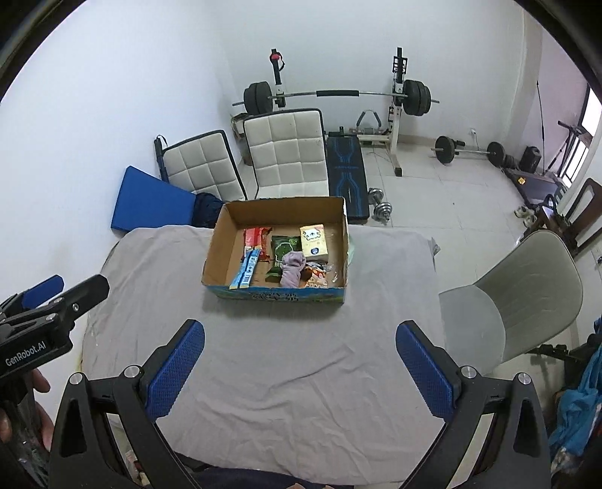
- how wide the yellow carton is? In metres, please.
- 0.063 metres
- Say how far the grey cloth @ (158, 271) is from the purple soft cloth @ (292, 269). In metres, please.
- 0.465 metres
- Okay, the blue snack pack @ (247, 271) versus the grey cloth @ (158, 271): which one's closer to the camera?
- The blue snack pack
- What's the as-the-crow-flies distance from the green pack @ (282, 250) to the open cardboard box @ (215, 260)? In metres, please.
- 0.177 metres
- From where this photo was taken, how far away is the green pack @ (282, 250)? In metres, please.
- 0.602 metres
